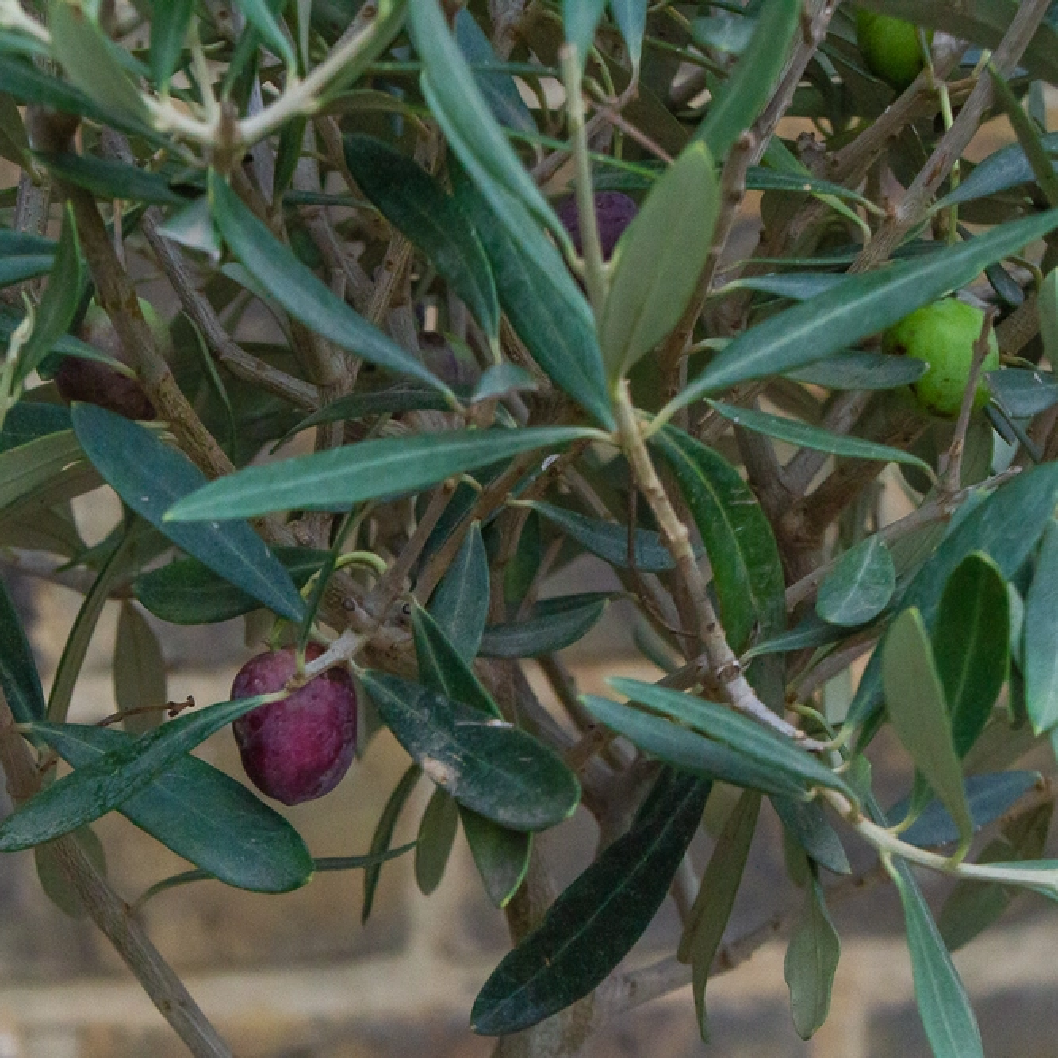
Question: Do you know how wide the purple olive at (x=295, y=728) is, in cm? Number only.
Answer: 1.8

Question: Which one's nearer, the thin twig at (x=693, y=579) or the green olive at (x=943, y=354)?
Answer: thin twig

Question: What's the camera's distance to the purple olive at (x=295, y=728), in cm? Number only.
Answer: 26.2

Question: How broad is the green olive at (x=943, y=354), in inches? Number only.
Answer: 0.7

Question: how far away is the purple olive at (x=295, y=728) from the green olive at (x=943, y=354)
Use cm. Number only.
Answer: 11.8

